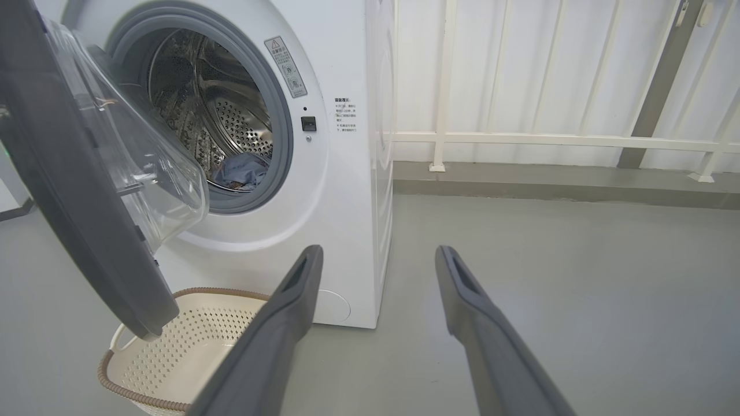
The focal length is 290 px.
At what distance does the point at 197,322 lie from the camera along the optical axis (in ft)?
1.875

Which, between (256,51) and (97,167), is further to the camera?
(256,51)

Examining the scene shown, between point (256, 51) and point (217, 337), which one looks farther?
point (217, 337)

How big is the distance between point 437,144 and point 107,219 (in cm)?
104.7

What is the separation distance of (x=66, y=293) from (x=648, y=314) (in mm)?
1414

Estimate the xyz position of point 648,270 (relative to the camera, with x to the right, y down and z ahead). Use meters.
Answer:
(0.714, 0.167, 0.700)

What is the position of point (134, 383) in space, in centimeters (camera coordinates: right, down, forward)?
(-39.5, 30.2, 46.3)

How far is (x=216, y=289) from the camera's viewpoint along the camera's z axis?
55.7 cm

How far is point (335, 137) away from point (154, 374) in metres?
0.538

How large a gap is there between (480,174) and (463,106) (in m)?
0.276

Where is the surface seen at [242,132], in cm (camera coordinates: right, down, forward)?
(-30.9, -18.1, 69.7)

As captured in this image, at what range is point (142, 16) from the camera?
37.7 centimetres

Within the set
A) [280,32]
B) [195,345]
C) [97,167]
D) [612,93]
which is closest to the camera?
[97,167]

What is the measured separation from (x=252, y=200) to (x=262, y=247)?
0.289ft

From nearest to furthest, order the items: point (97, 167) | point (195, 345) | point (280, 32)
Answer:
point (97, 167)
point (280, 32)
point (195, 345)

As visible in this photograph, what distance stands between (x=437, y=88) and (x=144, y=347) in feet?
3.636

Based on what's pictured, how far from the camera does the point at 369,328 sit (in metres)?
0.572

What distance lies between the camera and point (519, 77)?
1.010 m

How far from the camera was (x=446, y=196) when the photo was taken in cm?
114.5

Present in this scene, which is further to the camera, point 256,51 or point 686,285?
point 686,285

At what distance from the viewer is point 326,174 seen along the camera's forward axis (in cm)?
43.2

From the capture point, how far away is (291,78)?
15.21 inches

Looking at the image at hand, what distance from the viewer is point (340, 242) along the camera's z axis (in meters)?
0.481
